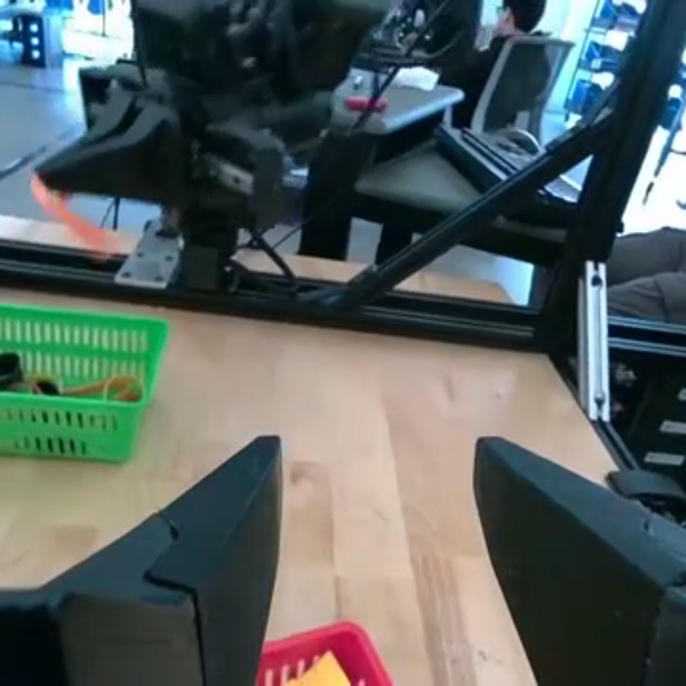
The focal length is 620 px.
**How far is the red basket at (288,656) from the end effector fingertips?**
I'd put it at 181 mm.

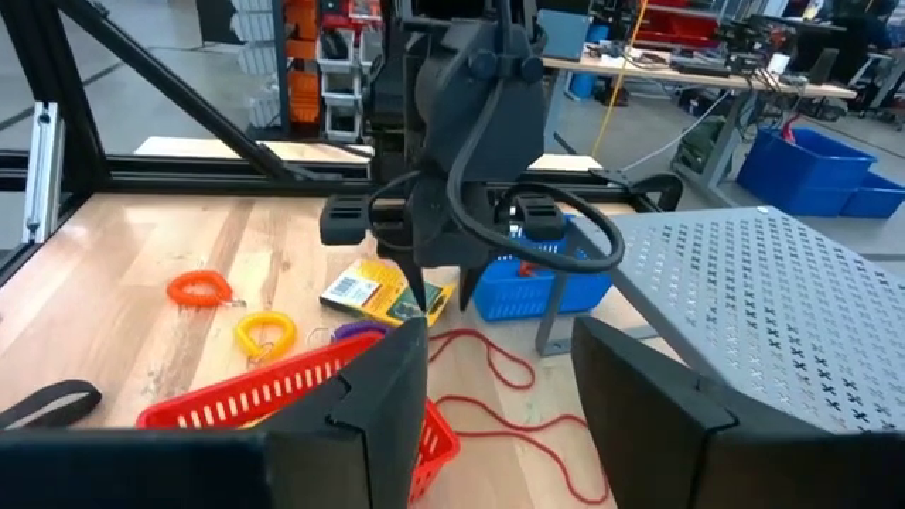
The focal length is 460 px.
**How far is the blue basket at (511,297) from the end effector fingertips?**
I'd put it at 317 mm.

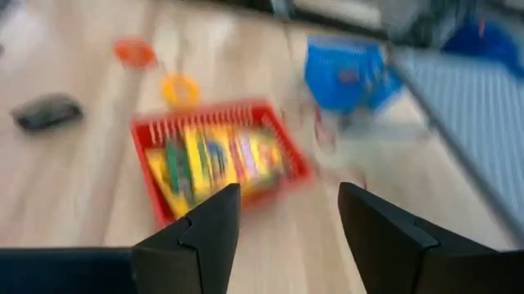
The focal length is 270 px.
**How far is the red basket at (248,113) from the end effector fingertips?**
I'd put it at 210 mm.

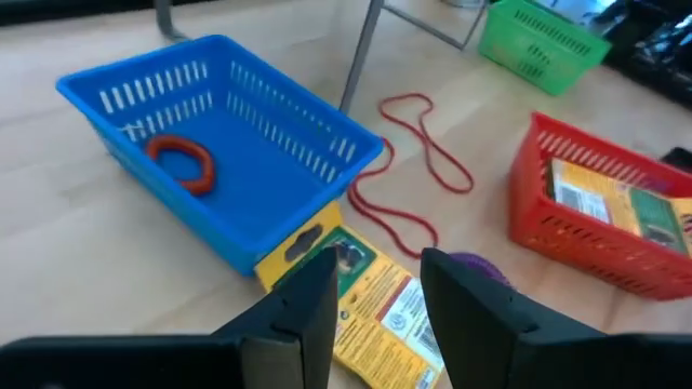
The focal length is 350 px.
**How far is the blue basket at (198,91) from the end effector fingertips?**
I'd put it at 216 mm.

